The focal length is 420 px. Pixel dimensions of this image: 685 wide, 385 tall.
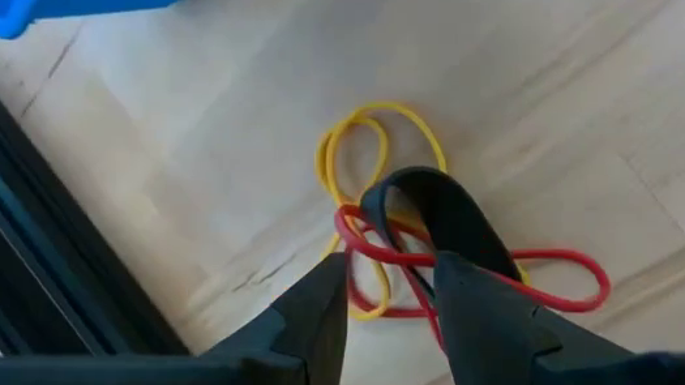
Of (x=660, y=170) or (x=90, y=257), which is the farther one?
(x=90, y=257)

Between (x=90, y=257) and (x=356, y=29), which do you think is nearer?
(x=356, y=29)

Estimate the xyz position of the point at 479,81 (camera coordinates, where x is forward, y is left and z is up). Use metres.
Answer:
(0.118, -0.038, 0.031)

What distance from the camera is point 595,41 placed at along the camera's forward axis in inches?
4.15

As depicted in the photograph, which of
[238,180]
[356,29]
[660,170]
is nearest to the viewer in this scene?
[660,170]

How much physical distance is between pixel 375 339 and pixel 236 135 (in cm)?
8.6

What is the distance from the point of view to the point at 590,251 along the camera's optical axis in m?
0.116

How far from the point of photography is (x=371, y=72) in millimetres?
128

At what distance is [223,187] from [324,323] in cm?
9.9

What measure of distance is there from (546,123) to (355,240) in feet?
0.209

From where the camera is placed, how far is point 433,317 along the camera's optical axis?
13.6 centimetres

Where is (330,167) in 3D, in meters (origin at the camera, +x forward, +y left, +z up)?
(0.137, 0.004, 0.008)

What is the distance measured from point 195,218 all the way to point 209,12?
0.074 m

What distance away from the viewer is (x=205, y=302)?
17.1 centimetres

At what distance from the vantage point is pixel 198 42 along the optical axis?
0.147 m

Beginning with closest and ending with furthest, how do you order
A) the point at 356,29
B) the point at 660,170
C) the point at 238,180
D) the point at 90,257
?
the point at 660,170
the point at 356,29
the point at 238,180
the point at 90,257

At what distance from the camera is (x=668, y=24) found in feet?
0.326

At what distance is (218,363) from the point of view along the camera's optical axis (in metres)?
0.035

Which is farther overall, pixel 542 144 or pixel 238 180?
pixel 238 180

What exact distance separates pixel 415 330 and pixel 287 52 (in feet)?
0.329

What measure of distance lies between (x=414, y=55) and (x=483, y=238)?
0.056 m

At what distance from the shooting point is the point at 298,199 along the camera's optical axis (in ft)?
0.478

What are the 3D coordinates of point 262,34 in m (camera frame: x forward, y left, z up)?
(0.138, 0.026, 0.051)
